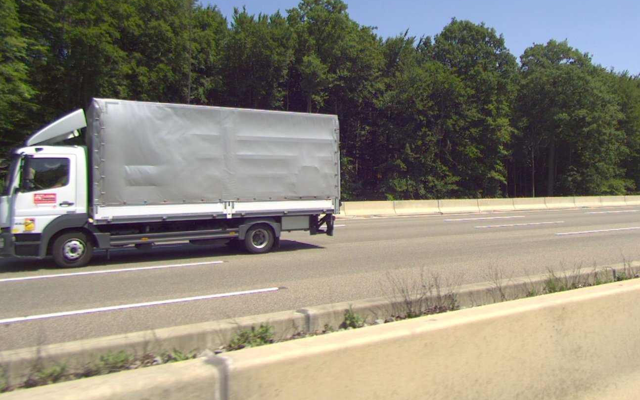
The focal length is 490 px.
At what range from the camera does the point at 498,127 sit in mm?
65491

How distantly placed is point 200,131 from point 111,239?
307 cm

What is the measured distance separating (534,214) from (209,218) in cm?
1815

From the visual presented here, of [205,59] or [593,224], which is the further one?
[205,59]

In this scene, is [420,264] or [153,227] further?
[153,227]

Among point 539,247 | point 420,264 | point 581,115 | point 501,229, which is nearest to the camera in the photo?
point 420,264

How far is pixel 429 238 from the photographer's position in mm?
14585

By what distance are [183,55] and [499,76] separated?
3955 centimetres

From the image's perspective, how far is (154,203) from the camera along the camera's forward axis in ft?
37.3

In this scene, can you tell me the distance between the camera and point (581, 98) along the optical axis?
61.6 metres

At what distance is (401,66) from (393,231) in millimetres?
48555

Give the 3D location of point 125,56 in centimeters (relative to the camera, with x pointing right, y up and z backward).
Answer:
(-1995, 1420, -4990)

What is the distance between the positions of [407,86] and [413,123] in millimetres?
12415

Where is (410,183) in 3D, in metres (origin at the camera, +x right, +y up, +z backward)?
(11.07, 1.94, -58.94)

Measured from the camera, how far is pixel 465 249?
39.7 ft

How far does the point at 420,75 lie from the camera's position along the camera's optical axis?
5829 centimetres

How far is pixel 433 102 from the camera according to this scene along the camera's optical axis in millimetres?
60065

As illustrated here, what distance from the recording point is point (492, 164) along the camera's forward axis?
66041mm

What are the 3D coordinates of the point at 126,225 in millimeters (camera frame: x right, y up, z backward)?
(-4329, -538, -11113)

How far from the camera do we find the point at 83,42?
156 ft

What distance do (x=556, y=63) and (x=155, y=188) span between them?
66.8 meters

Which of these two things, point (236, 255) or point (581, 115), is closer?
point (236, 255)

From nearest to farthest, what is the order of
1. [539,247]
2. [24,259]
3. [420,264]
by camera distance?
[420,264] < [24,259] < [539,247]
